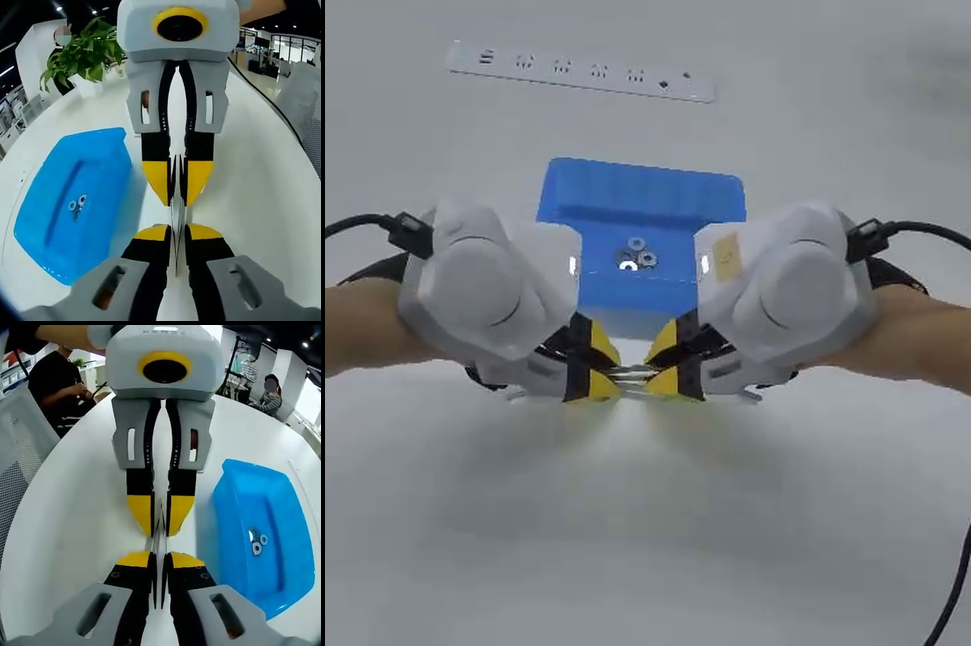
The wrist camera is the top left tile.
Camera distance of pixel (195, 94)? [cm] About 9.8 cm
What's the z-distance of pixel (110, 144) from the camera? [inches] About 6.9 in
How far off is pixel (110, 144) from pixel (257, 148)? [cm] About 20.7 cm
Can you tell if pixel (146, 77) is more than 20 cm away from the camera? No
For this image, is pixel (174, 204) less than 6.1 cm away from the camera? No
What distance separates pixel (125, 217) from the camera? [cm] About 13.9 cm
